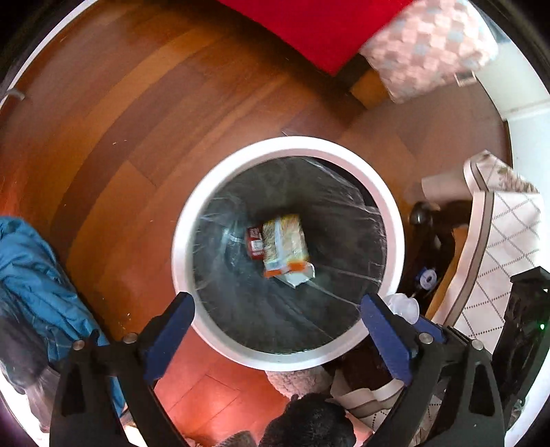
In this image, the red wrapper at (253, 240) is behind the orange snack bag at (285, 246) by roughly 0.05 meters.
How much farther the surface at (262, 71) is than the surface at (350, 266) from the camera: 0.15 meters.
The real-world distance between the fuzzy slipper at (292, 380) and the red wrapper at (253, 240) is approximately 0.34 meters.
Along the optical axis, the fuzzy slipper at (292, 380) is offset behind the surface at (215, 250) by 0.11 meters.
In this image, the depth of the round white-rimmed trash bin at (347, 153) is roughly 0.19 meters.
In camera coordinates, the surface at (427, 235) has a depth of 0.49 meters.
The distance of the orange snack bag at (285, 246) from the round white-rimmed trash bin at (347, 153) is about 0.18 meters.
